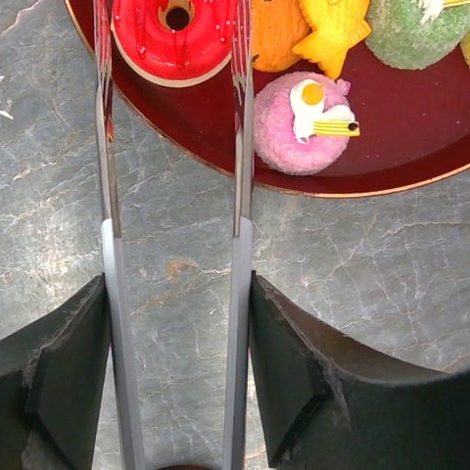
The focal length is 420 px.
Which of the green cake at (415, 36) or the red donut does not have the other one to its left, from the camera's view? the red donut
In which direction, rightward or leftward from the camera, would a sideways sweep of the red donut bring it into contact with the green cake at (415, 36)? rightward
Sweeping a ruler's edge bottom-to-top across the picture, which object does it meet first, the red donut or the pink cake at (297, 159)? the pink cake
Suppose you tipped the photo onto its side so its top edge faced right. Which of the pink cake at (297, 159) or the green cake at (415, 36) would sit nearer the left edge? the pink cake
